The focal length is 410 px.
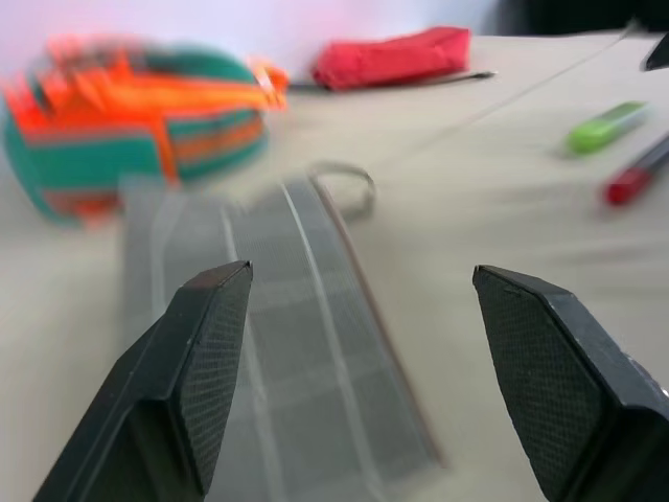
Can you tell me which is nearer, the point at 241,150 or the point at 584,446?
the point at 584,446

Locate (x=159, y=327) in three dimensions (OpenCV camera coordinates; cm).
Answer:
(-2.8, 1.3, 6.8)

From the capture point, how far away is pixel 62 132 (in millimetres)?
335

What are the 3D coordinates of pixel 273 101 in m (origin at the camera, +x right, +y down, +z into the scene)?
(-0.060, -0.159, 0.436)

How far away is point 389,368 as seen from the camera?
7.01 inches

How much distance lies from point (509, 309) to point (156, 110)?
1.219 ft

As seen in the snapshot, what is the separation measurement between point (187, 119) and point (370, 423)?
328 mm

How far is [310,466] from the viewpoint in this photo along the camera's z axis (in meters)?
0.15

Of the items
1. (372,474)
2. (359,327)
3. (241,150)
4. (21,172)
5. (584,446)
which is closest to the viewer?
(584,446)

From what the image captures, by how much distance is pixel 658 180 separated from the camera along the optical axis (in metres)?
0.29

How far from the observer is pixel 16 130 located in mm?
327

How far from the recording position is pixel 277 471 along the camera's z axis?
6.04 inches

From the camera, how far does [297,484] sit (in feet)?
0.49

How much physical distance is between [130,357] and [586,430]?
7.0 centimetres

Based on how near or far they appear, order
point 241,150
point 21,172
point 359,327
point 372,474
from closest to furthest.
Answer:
1. point 372,474
2. point 359,327
3. point 21,172
4. point 241,150

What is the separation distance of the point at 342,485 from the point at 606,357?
115 mm

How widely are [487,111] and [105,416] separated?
49.6 centimetres

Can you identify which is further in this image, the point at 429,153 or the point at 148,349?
the point at 429,153

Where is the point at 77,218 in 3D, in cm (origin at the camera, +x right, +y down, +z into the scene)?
(-22.6, -3.1, 36.9)

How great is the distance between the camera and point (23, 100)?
342 mm

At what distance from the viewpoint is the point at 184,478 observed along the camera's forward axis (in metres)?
0.06

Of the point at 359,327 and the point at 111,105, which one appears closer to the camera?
the point at 359,327
